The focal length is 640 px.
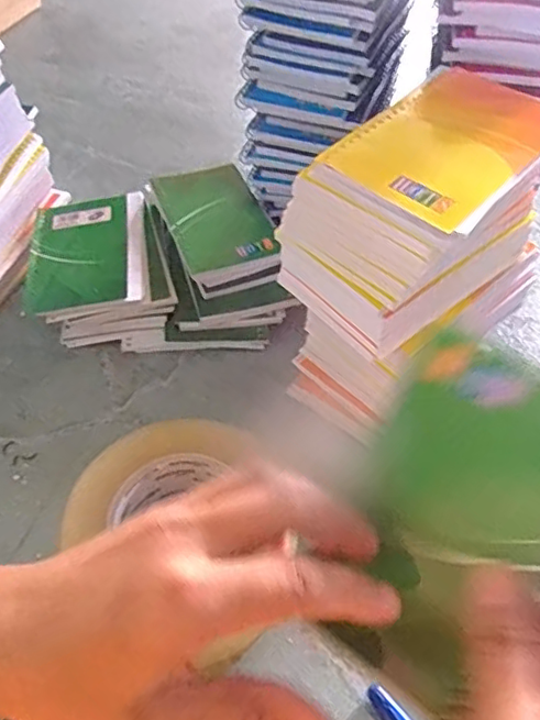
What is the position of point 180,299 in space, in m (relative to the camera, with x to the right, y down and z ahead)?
(-0.070, -0.048, 0.505)

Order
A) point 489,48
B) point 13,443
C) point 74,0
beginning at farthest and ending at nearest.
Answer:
1. point 74,0
2. point 13,443
3. point 489,48

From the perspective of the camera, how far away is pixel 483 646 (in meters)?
0.212

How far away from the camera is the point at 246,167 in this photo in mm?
557

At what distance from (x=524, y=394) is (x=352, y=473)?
0.070 metres

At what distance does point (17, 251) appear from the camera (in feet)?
1.791

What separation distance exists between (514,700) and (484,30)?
0.381 meters

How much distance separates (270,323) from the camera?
508 mm

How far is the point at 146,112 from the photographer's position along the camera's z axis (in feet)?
2.370

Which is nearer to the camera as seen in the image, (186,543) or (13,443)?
(186,543)

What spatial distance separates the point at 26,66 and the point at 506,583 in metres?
0.802

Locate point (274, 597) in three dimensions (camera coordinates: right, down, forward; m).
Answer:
(0.001, 0.072, 0.199)

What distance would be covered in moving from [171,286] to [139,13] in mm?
728

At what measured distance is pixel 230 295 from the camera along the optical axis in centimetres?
51.1

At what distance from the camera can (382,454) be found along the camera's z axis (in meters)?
0.247

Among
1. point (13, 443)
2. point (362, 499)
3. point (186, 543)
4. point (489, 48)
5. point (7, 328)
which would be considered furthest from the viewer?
point (7, 328)

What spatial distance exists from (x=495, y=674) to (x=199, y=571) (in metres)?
0.098

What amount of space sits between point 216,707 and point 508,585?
105 mm

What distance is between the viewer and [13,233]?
21.15 inches

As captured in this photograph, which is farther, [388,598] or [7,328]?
[7,328]

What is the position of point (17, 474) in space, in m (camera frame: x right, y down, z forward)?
(-0.172, 0.077, 0.440)

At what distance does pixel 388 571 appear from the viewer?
0.244 metres

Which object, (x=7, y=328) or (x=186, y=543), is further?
(x=7, y=328)
